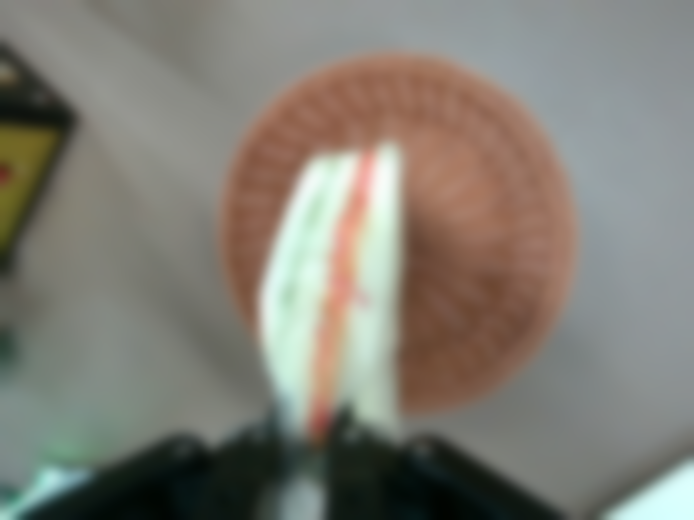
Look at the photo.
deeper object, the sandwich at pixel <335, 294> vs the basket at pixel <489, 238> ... The basket.
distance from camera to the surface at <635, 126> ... 32 cm.
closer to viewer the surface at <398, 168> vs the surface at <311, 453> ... The surface at <311, 453>.
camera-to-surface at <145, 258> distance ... 48 cm.
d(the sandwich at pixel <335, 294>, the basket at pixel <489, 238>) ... 24 cm.
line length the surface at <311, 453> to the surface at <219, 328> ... 36 cm.
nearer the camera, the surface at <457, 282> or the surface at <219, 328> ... The surface at <457, 282>.
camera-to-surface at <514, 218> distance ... 34 cm.
